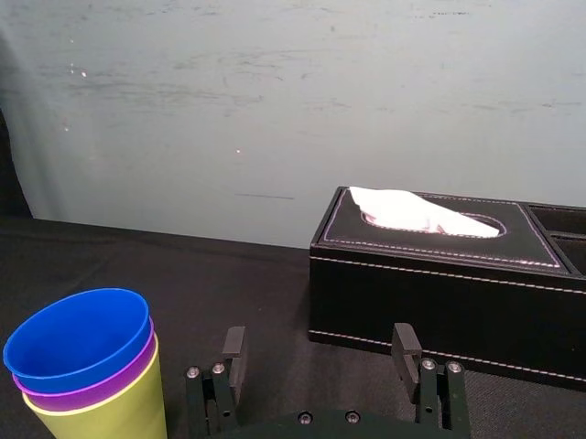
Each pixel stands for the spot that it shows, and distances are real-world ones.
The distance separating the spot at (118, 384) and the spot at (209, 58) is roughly 597 mm.
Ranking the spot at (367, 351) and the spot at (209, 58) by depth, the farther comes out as the spot at (209, 58).
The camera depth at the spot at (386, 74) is 566 mm.
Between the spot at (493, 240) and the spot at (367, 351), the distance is 133 mm.
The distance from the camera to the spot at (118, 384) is 165 mm.
